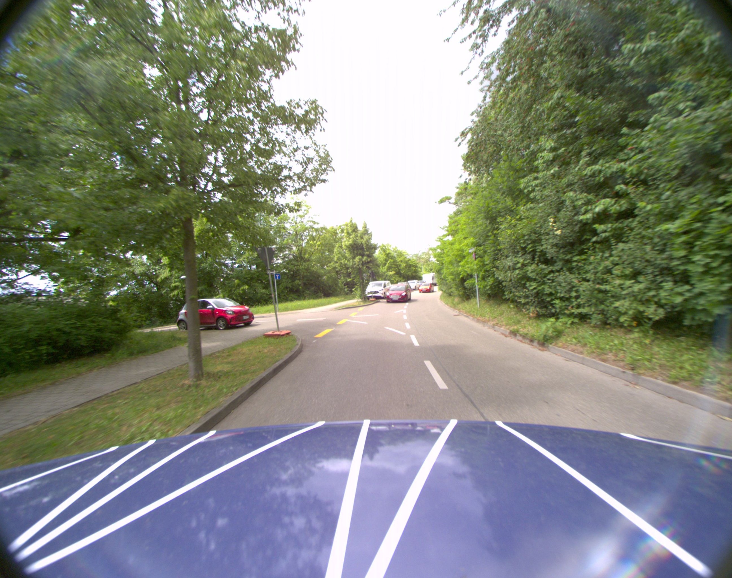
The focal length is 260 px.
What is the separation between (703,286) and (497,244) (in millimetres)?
5449

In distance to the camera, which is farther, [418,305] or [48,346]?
[418,305]

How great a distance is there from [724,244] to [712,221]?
44 centimetres

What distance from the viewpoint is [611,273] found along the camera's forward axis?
15.9 ft

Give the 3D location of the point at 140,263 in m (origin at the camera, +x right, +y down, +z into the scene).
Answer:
(-4.14, -0.51, 4.69)

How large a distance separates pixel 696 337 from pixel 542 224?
344cm

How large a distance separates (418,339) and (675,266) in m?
5.63

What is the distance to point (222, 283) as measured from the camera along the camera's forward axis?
82.5 ft

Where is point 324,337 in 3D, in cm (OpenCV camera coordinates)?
(-148, 159, 894)

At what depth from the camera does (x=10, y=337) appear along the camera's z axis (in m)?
5.02

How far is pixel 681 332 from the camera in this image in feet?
13.1

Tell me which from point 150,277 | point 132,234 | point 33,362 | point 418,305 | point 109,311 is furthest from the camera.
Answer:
point 150,277

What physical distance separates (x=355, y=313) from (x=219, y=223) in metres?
12.9

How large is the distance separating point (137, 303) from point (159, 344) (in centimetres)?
2288

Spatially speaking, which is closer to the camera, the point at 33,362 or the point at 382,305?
the point at 33,362

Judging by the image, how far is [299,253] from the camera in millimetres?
27949

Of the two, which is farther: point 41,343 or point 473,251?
point 473,251

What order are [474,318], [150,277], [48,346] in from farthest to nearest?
[150,277], [474,318], [48,346]

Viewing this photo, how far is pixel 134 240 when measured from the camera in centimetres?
375

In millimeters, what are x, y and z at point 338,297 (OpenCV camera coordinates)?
(-3379, 586, 29657)

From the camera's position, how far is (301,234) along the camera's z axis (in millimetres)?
30549

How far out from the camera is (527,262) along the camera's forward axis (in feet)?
23.1

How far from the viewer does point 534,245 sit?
6.84 m
